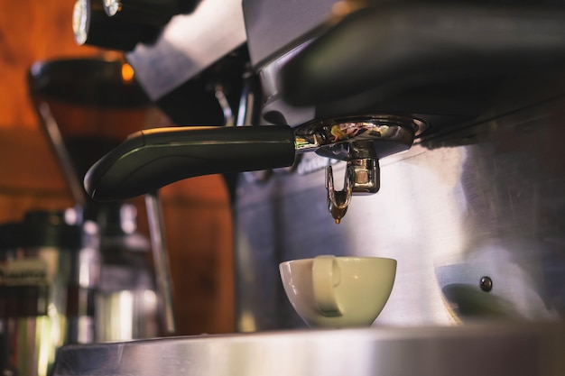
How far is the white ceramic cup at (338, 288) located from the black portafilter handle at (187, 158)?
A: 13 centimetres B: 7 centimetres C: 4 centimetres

A: 13 centimetres

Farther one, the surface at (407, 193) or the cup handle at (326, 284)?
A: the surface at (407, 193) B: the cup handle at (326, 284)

A: the surface at (407, 193)

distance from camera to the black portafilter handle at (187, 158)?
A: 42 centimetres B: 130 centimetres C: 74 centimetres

C: 74 centimetres

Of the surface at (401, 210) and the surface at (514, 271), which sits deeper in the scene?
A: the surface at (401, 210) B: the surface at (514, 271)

A: the surface at (401, 210)

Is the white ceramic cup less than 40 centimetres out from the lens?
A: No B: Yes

A: No

